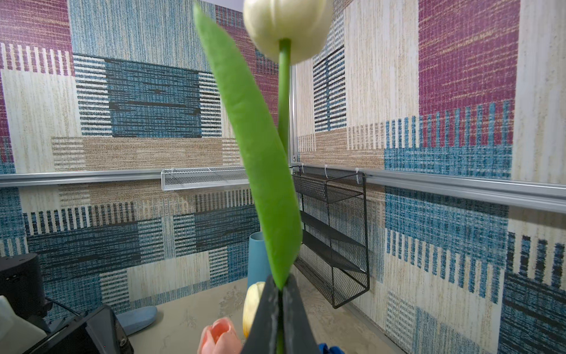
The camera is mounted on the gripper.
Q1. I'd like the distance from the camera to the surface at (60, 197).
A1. approx. 56.9 centimeters

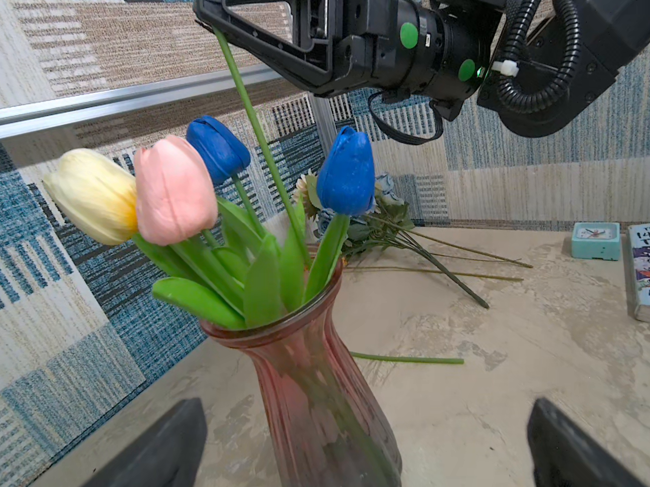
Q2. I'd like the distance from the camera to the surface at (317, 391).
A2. approx. 23.6 centimeters

